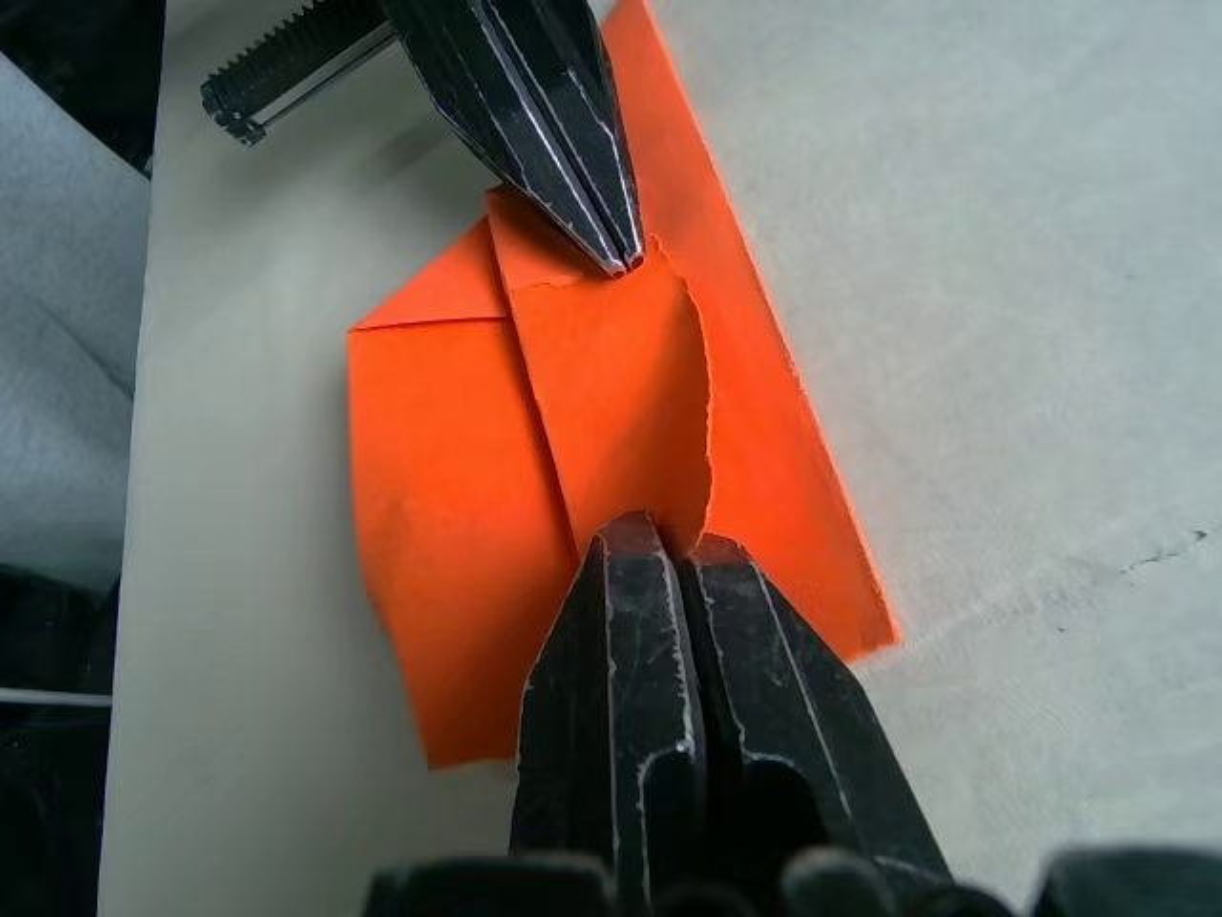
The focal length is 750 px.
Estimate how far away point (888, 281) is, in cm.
11.1
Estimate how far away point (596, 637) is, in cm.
6.9
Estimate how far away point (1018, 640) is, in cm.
8.8
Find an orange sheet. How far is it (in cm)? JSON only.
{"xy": [541, 400], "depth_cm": 12.1}
